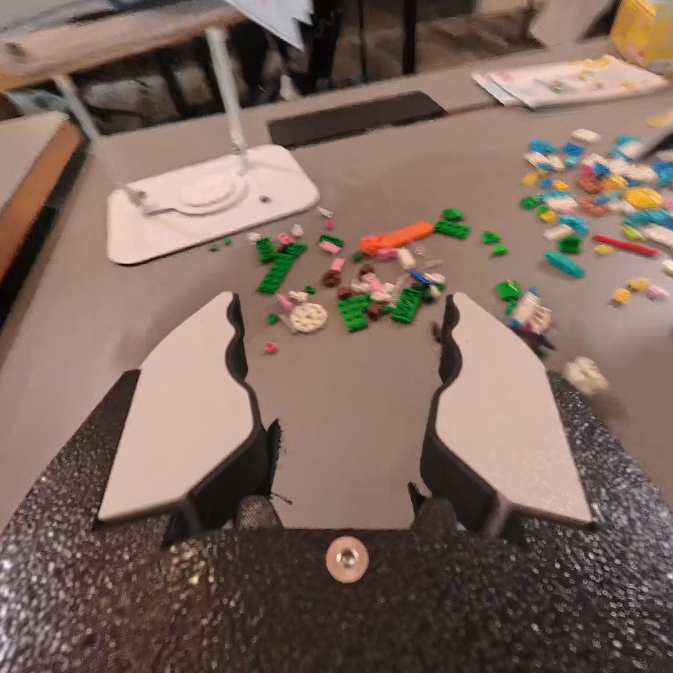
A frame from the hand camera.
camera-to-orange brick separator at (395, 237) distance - 13 inches
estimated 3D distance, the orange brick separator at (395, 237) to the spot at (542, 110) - 13 inches
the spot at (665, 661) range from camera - 2 inches
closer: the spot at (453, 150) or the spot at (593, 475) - The spot at (593, 475)
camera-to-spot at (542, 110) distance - 18 inches
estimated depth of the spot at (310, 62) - 73 inches
